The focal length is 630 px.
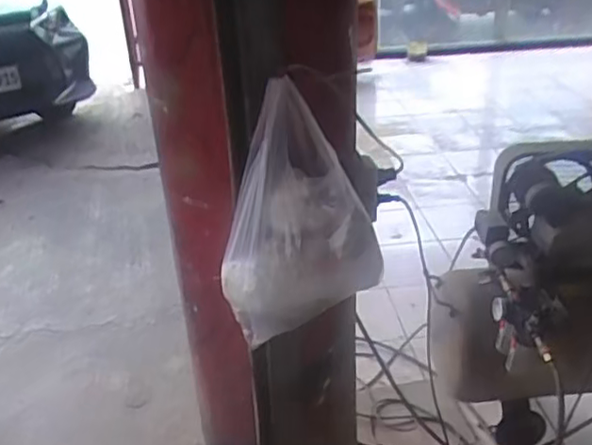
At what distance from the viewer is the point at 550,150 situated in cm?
178.5

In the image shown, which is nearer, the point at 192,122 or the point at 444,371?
the point at 192,122

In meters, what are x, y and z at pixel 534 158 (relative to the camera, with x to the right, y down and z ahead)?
(0.653, -0.175, 1.736)

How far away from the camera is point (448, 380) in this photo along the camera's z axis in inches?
70.64

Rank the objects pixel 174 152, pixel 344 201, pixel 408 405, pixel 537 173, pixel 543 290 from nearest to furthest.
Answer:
pixel 344 201, pixel 174 152, pixel 543 290, pixel 537 173, pixel 408 405

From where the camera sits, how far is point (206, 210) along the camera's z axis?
1133 mm

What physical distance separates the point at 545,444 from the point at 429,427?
33.4 centimetres

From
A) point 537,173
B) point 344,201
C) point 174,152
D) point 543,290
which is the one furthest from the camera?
point 537,173

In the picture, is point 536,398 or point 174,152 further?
point 536,398

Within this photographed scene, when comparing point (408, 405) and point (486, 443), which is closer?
point (486, 443)

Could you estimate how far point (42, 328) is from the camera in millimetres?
2521

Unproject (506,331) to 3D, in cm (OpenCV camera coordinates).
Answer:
(51.8, 26.8, 155.6)

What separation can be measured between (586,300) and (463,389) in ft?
1.394

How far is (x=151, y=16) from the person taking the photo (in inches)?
36.00

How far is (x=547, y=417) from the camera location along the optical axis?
182.6cm

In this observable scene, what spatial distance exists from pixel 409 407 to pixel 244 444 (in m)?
0.725

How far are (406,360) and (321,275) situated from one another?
1.399m

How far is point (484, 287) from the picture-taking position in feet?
5.730

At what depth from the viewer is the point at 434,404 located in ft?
6.645

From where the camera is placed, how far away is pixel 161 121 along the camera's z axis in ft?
3.632

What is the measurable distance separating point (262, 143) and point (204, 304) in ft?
1.422

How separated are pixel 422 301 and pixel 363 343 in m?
0.625

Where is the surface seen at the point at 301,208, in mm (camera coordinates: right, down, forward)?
(8, -21, 974)
